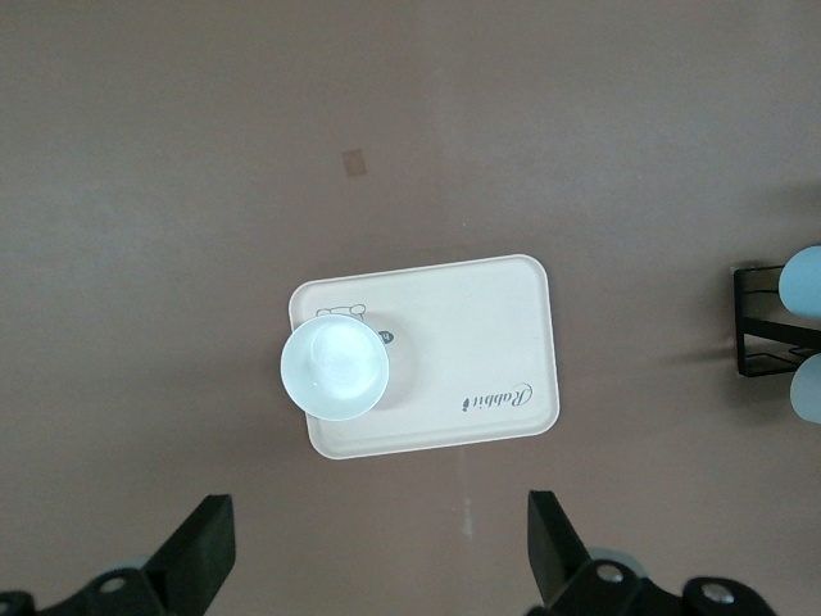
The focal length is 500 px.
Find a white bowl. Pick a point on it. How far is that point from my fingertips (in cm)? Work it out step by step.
Where the fingertips would meet: pixel (383, 501), depth ~ 16.4 cm
White bowl: pixel (335, 371), depth ~ 58.4 cm
Ahead = object depth - fingertip depth = 58.4 - 16.4 = 42.0 cm
Right of the fingertips ~ -8.2 cm
Down from the fingertips ~ 0.6 cm
Total distance = sqrt(ahead**2 + right**2 + down**2) = sqrt(42.0**2 + (-8.2)**2 + 0.6**2) = 42.8 cm
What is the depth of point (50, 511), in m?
0.623
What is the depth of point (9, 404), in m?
0.607
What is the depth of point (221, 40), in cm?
55.5
